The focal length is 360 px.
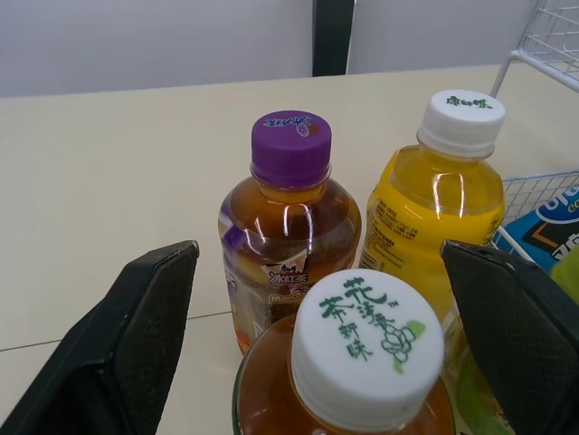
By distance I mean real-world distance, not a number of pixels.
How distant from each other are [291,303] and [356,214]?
0.159 feet

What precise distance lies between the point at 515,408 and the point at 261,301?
0.342 ft

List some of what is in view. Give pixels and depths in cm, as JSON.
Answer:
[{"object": "yellow bottle", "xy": [442, 204], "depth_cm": 14.5}, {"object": "squat brown tea bottle", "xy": [289, 218], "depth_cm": 13.9}, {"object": "white-capped tea bottle", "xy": [366, 350], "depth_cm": 6.3}]

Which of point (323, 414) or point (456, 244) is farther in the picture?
point (456, 244)

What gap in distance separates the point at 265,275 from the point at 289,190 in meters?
0.037

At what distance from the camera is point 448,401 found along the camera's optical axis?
0.092m

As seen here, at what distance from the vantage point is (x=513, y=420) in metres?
0.072

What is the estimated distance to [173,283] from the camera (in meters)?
0.081

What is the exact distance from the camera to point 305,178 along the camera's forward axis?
5.00 inches

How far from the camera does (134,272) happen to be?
7.3 cm

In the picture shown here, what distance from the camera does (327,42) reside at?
0.637m

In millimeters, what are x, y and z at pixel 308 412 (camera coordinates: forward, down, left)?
(73, 40, -4)

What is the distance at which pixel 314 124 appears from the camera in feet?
0.422

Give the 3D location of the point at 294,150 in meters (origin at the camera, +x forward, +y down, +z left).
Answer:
(0.119, -0.023, -0.001)

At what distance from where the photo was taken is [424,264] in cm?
15.9

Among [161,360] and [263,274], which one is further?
[263,274]
